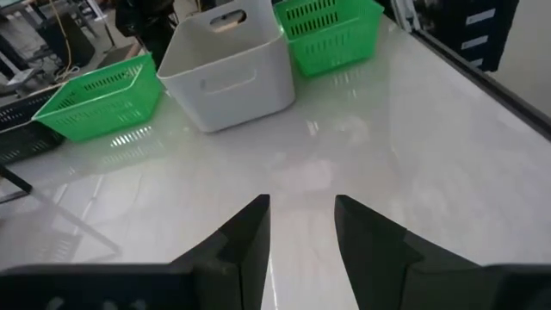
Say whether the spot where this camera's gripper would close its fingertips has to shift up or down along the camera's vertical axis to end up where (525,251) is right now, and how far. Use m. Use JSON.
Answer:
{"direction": "down", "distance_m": 0.035}

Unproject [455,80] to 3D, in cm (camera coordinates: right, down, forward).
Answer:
(17.8, -7.7, 27.7)

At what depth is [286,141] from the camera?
28.4 cm

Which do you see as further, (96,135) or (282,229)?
(96,135)

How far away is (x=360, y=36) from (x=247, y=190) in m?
0.218

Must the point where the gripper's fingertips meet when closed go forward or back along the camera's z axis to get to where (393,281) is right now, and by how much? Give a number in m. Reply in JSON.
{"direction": "back", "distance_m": 0.047}

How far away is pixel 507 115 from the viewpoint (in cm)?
22.8

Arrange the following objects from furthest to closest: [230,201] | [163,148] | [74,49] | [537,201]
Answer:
[74,49]
[163,148]
[230,201]
[537,201]

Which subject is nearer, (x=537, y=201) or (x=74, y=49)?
(x=537, y=201)

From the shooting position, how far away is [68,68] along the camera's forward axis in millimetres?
2945

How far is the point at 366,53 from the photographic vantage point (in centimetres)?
33.7

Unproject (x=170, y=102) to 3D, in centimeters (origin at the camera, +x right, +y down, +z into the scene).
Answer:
(-16.1, -8.4, 41.8)

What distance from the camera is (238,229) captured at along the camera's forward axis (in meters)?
0.075

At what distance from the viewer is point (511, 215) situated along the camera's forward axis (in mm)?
175

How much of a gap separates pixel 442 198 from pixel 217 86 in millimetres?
220

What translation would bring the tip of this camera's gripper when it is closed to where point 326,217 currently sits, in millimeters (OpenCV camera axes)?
(27, 26, 101)

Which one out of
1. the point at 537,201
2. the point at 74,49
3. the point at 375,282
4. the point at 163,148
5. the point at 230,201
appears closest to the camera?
the point at 375,282

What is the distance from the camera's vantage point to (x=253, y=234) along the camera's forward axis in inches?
2.83

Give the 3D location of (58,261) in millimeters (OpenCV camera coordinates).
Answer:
(-203, 96, 256)

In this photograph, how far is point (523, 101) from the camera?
237mm

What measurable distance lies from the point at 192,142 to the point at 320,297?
0.748 feet

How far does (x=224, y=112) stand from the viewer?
12.06 inches

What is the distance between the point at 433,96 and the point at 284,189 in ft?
0.567

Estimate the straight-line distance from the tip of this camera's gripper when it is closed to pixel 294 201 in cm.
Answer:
12.1

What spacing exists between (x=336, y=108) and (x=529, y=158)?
163 millimetres

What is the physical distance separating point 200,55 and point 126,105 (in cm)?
12.8

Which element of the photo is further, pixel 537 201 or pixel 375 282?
pixel 537 201
